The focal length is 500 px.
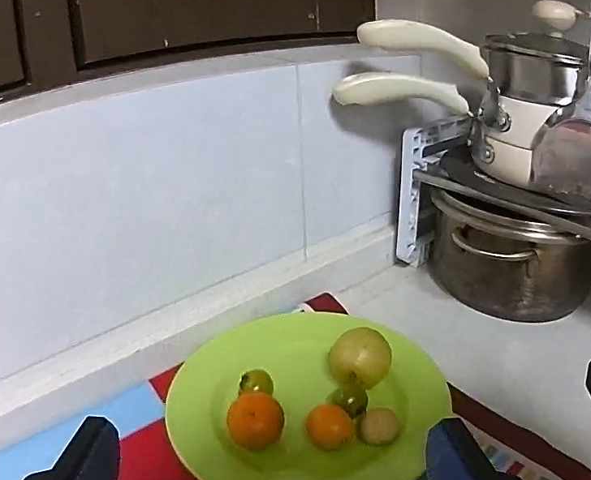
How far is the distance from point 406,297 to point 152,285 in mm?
276

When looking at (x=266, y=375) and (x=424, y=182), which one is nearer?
(x=266, y=375)

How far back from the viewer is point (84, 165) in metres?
0.333

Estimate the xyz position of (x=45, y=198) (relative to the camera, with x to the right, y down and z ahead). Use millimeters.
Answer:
(-175, -33, 320)

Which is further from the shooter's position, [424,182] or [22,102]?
[424,182]

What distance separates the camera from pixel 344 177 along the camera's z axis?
0.519 meters

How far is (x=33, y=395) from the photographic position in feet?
1.110

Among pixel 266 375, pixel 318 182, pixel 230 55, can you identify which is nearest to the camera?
pixel 266 375

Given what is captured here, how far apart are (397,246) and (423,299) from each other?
74 mm

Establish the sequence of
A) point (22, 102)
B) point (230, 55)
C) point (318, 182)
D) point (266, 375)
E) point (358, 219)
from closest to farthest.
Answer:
point (22, 102), point (266, 375), point (230, 55), point (318, 182), point (358, 219)

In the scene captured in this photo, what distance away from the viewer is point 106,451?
0.098 meters

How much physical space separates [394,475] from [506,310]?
0.816 feet

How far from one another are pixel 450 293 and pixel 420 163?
0.478 ft

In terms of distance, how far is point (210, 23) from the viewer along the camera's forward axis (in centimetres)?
43.3

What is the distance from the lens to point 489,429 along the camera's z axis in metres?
0.353

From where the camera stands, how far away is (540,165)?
422 mm

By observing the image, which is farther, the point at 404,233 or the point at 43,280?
the point at 404,233

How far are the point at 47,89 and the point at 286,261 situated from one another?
0.279 meters

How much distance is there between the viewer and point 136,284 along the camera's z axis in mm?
394

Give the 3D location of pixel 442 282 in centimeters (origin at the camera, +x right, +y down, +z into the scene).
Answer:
(16.4, 4.5, 53.6)

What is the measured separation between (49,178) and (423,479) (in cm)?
33.8

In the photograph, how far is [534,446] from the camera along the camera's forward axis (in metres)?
0.331

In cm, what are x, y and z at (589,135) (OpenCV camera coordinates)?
(25.8, -9.8, 37.8)
